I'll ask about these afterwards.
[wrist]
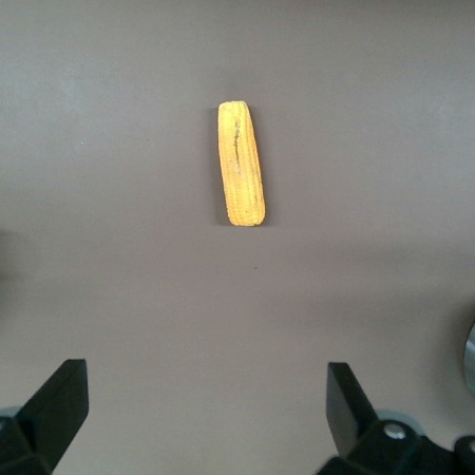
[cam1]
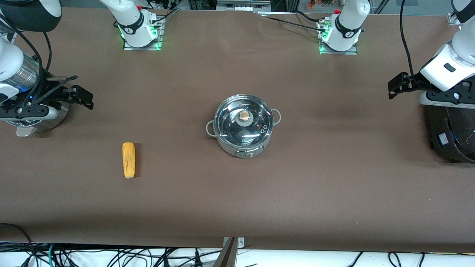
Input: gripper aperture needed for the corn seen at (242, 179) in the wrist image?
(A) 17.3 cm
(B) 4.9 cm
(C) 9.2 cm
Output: B
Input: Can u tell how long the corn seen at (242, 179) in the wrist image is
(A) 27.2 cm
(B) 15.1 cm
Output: B
